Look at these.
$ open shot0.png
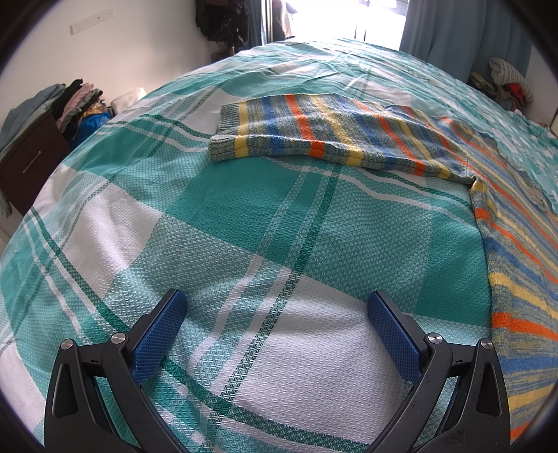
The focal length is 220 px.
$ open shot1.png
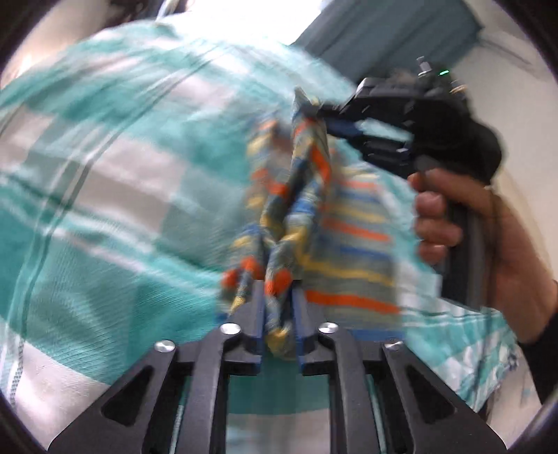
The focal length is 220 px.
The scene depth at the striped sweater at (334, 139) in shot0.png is 15.0 centimetres.
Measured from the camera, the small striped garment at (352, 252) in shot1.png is 21.1 centimetres away.
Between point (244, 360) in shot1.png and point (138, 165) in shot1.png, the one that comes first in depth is point (244, 360) in shot1.png.
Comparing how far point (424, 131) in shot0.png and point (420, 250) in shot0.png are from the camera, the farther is point (424, 131) in shot0.png.
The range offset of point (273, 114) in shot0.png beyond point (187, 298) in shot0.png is 8.0 centimetres.
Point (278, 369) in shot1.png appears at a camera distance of 11.7 centimetres.
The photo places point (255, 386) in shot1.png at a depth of 10.4 centimetres.
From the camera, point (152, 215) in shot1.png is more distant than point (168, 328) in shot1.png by 2.7 centimetres.
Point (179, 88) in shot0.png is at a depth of 24.6 centimetres.
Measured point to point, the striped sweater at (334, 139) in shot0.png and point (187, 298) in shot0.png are 14.6 centimetres apart.
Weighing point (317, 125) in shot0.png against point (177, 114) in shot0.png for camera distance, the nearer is point (317, 125) in shot0.png.
